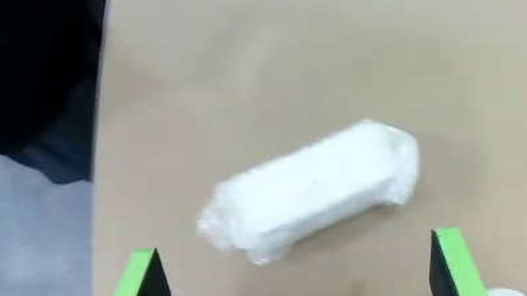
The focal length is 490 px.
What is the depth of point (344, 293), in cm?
41.8
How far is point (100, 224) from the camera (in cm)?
47.3
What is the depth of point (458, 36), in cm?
48.7
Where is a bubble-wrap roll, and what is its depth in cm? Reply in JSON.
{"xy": [363, 168], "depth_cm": 37.5}
